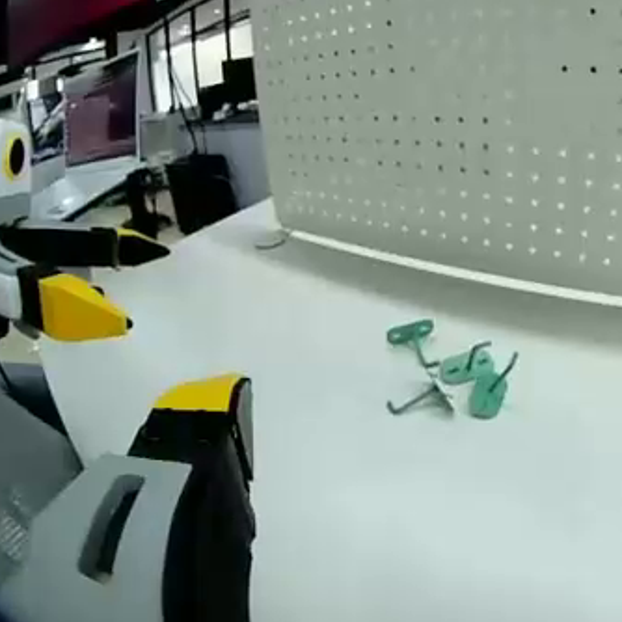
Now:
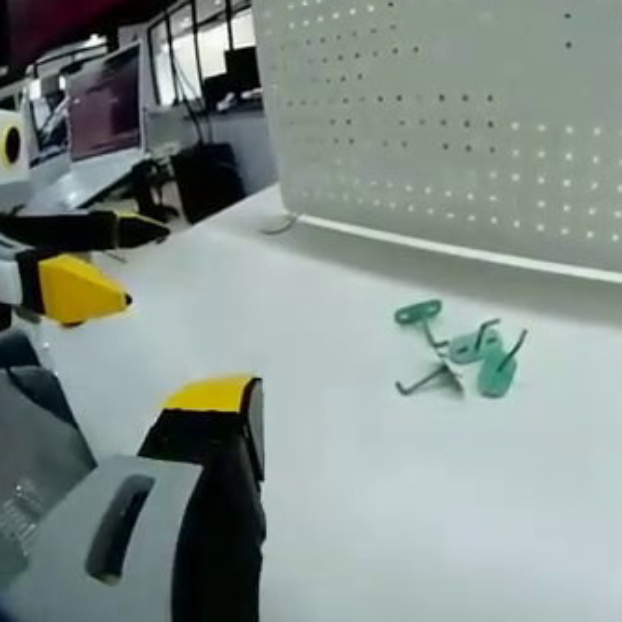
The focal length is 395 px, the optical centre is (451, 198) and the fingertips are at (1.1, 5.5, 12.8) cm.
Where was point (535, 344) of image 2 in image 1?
[526, 366]
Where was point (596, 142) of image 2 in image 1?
[590, 166]
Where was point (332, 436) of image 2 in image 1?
[323, 452]
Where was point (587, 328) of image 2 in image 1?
[579, 351]
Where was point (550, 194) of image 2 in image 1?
[543, 217]
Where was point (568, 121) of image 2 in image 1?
[563, 145]
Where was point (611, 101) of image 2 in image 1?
[606, 125]
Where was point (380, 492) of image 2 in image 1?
[371, 508]
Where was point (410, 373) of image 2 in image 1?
[401, 393]
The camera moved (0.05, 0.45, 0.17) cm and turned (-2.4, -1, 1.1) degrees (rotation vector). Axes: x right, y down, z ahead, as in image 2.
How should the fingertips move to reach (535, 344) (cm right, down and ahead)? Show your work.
Same point in image 1: (526, 366)
Lens distortion: too large to triangulate
Depth by eye: about 30.7 cm
Right of the camera: about 7.0 cm
Down from the camera: about 12.1 cm
Offset = (right, down, depth) - fingertips = (7.0, 12.1, 30.7) - (1.1, 5.5, 12.8) = (5.9, 6.6, 17.9) cm
Would closing now pinch that exact spot? no
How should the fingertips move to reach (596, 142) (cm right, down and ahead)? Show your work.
Same point in image 1: (590, 166)
Lens distortion: small
With the camera's turn undone = (590, 166) rotated by (2.4, 1, -1.1) degrees = (598, 146)
Parallax in y = 146 - 142 = 4 px, too small to triangulate
Depth by eye: about 33.6 cm
Right of the camera: about 13.1 cm
Down from the camera: about -5.0 cm
Offset = (right, down, depth) - fingertips = (13.1, -5.0, 33.6) - (1.1, 5.5, 12.8) = (12.0, -10.5, 20.8) cm
Would closing now pinch that exact spot? no
